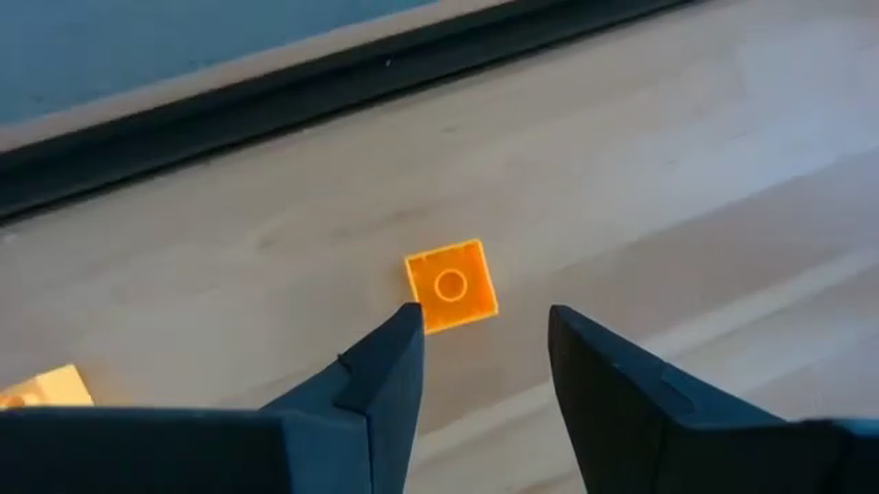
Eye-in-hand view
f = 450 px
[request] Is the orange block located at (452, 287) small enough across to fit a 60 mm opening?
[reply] Yep.
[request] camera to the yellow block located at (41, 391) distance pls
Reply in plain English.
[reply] The yellow block located at (41, 391) sits about 159 mm away.
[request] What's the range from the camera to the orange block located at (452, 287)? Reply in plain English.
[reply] It's roughly 192 mm from the lens.
